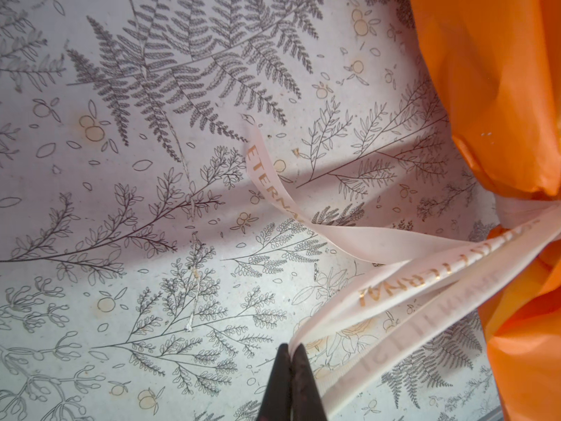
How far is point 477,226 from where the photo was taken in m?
0.21

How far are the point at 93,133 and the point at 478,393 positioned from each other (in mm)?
408

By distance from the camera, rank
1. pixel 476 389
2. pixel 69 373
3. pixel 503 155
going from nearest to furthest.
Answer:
pixel 503 155
pixel 69 373
pixel 476 389

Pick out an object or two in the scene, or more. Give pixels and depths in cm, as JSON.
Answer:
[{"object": "orange wrapping paper", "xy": [511, 91], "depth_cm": 11.0}]

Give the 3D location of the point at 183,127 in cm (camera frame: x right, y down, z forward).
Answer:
(-5.9, -4.7, 14.8)

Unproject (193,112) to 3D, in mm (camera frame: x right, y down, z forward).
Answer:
(-53, -55, 148)

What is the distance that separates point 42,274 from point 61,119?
0.08 meters

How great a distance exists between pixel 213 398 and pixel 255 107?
19.3cm

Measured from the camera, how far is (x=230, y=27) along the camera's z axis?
149 millimetres

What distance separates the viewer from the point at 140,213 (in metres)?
0.15

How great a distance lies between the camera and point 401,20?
17.4cm

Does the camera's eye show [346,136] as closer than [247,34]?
No

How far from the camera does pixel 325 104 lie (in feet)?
0.55

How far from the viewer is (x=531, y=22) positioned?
0.338 feet

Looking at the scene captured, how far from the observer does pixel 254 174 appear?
160 millimetres

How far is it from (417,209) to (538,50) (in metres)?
0.11

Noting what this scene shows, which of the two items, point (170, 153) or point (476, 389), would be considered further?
point (476, 389)

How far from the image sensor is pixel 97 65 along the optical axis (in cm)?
13.5
